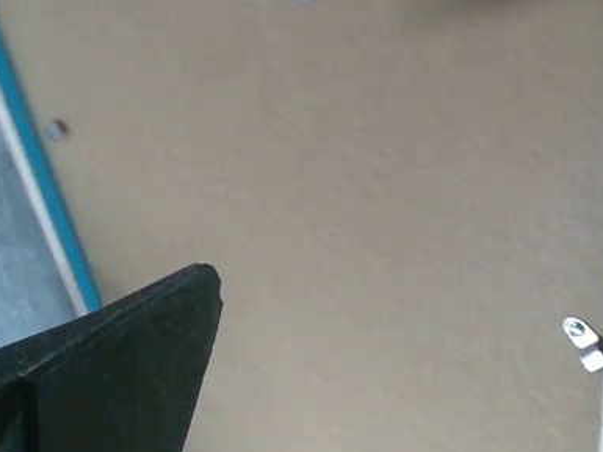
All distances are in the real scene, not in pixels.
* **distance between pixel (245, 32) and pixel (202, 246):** 4.6 in.
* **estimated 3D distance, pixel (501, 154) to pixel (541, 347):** 2.7 in.
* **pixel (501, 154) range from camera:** 7.4 in.
